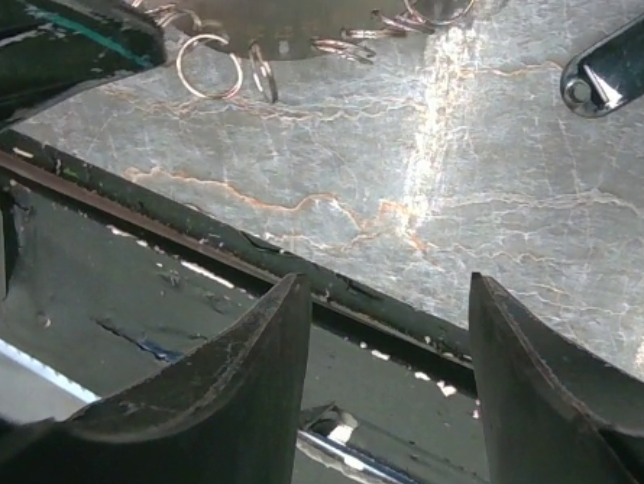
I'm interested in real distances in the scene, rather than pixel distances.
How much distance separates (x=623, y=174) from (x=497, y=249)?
0.181ft

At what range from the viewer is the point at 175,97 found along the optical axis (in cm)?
29.0

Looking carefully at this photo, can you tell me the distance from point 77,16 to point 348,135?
4.21 inches

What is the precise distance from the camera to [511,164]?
22.2 centimetres

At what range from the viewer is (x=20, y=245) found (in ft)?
1.256

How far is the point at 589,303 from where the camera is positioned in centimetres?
22.4

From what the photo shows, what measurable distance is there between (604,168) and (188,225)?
20.0 cm

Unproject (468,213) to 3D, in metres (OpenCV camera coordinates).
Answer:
(0.057, -0.011, 0.237)

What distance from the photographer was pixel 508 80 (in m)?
0.212

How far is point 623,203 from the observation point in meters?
0.206

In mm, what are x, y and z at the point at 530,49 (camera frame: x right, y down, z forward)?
(71, -66, 204)

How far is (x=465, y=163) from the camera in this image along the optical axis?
0.230 meters

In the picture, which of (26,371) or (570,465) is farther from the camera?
(26,371)

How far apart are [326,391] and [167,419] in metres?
0.236

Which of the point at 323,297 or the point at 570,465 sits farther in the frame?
the point at 323,297

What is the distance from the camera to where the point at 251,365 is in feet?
0.314

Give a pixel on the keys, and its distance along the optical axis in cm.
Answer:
[641, 58], 18.4 cm
